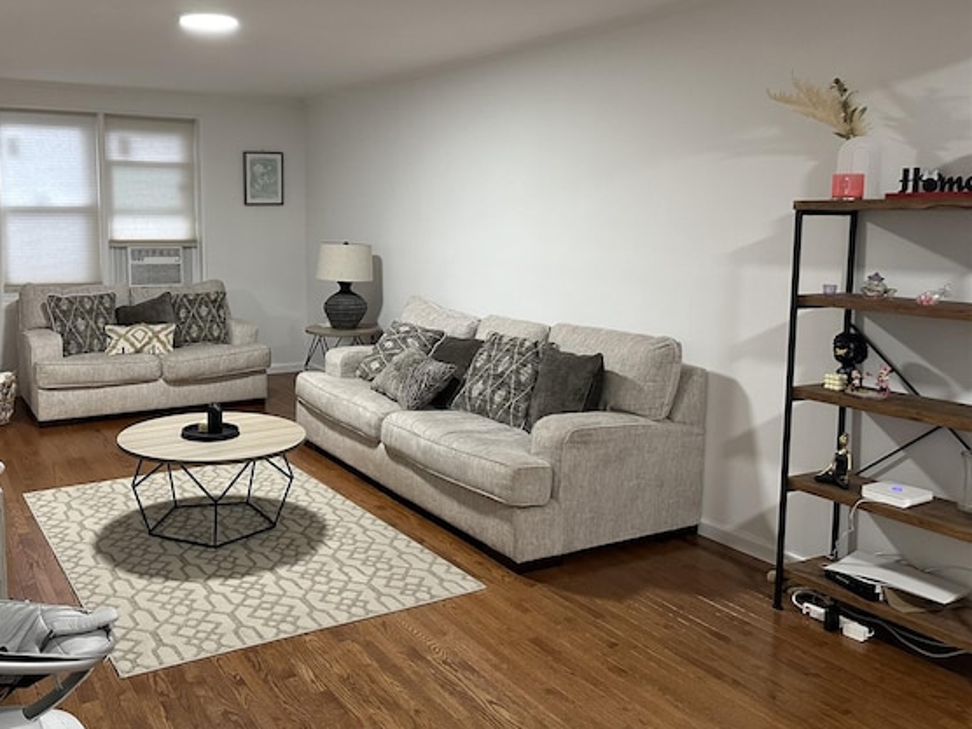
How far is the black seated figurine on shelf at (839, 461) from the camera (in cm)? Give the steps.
Endpoints: (842, 432), (831, 485)
True span ≈ 19.5 cm
Apparent span = √((842 - 831)² + (485 - 432)²) = 54 px
Focal length ≈ 900 px
Distance from the camera = focal length × true span / apparent span = 900 × 19.5 / 54 = 325.0 cm
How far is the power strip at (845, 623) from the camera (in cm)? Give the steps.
Endpoints: (797, 606), (871, 637)
True span ≈ 28.1 cm
Apparent span = √((871 - 797)² + (637 - 606)²) = 80 px
Distance from the camera = focal length × true span / apparent span = 900 × 28.1 / 80 = 316.1 cm
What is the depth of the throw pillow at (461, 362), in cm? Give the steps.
Endpoints: (470, 337), (435, 408)
True span ≈ 42.7 cm
Apparent span = √((470 - 435)² + (408 - 337)²) = 79 px
Distance from the camera = focal length × true span / apparent span = 900 × 42.7 / 79 = 486.5 cm
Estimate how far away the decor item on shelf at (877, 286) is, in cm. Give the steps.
Endpoints: (859, 289), (895, 289)
True span ≈ 12.5 cm
Apparent span = 895 - 859 = 36 px
Distance from the camera = focal length × true span / apparent span = 900 × 12.5 / 36 = 312.5 cm
